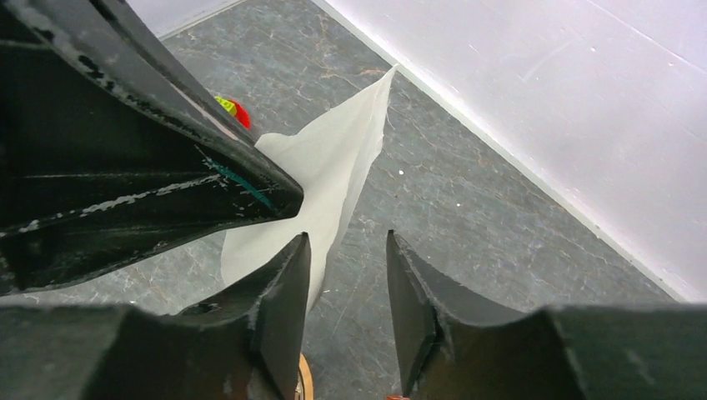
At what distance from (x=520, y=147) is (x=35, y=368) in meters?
0.63

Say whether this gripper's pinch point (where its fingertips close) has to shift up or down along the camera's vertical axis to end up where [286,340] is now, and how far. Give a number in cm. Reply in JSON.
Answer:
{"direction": "down", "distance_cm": 1.9}

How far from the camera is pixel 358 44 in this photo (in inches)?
26.12

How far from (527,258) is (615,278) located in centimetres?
13.0

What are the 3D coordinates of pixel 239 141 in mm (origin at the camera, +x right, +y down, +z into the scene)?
(-31, -16, 99)

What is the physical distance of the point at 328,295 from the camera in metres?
0.46

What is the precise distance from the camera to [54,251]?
0.09 m

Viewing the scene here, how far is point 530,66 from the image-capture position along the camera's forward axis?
0.49 m

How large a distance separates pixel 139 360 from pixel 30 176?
0.07 metres

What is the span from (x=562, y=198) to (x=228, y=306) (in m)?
0.60

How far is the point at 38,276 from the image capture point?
8.5cm

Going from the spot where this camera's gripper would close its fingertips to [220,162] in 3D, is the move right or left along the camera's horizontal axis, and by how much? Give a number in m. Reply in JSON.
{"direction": "left", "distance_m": 0.034}

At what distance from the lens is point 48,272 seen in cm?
8.7

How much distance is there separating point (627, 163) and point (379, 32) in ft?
1.47

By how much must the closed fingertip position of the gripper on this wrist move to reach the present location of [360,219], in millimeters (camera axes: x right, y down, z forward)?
(14, 9, 363)

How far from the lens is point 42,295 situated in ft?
1.42

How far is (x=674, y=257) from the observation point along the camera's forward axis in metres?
0.49

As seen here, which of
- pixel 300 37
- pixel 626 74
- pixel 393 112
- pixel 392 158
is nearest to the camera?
pixel 626 74

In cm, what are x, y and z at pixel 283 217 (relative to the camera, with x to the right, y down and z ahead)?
(-2.4, 0.6, 12.6)

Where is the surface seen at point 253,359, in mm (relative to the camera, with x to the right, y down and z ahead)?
(-17, 28, 63)

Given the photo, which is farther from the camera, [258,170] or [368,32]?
[368,32]

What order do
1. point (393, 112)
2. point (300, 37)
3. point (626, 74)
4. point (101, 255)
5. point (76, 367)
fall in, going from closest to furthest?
point (76, 367), point (101, 255), point (626, 74), point (393, 112), point (300, 37)

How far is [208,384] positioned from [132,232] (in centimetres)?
6.5

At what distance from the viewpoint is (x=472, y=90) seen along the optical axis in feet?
1.92

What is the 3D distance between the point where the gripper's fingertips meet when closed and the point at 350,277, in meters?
0.34

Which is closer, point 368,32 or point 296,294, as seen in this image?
point 296,294

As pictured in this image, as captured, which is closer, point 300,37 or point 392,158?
point 392,158
